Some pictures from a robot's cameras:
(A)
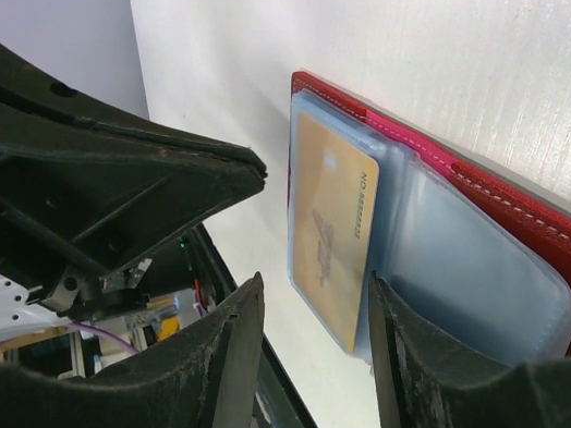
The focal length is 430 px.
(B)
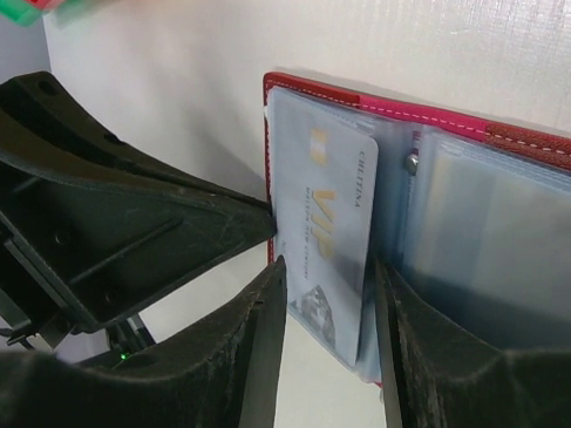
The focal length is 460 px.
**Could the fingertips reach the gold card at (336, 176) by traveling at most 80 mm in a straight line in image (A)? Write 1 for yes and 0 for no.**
1

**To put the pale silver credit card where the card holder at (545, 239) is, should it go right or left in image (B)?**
right

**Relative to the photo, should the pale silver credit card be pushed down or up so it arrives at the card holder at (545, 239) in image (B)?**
down

